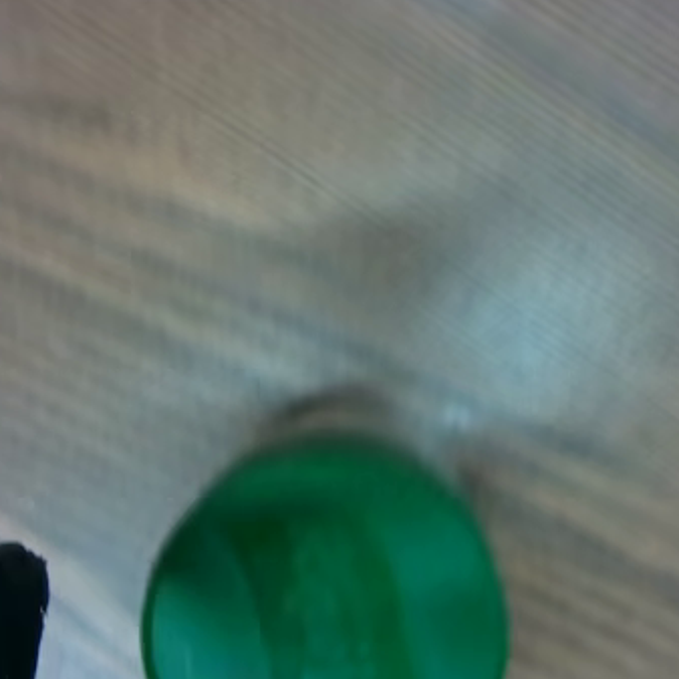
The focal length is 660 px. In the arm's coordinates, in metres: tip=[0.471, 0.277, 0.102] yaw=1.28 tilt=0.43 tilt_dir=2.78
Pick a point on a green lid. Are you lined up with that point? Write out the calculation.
Green lid: at (323, 605)
Going straight down, the gripper lands at: (379, 543)
Error right in the image ≈ -0.010 m
Error up in the image ≈ -0.010 m
Image right, in the arm's axes = (cos(yaw), sin(yaw)) = (cos(1.28), sin(1.28)) = (0.287, 0.958)
Image up, in the arm's axes = (-sin(yaw), cos(yaw)) = (-0.958, 0.287)
Move = error right · image right + error up · image up = -0.010 · (0.287, 0.958) + (-0.010) · (-0.958, 0.287) = (0.007, -0.012) m
Goal = tip + move = (0.471, 0.277) + (0.007, -0.012) = (0.478, 0.265) m
Length of the move = √(0.007² + (-0.012)²) = 0.014 m
Lined up (within 0.02 m)? 0.014 < 0.02, so yes
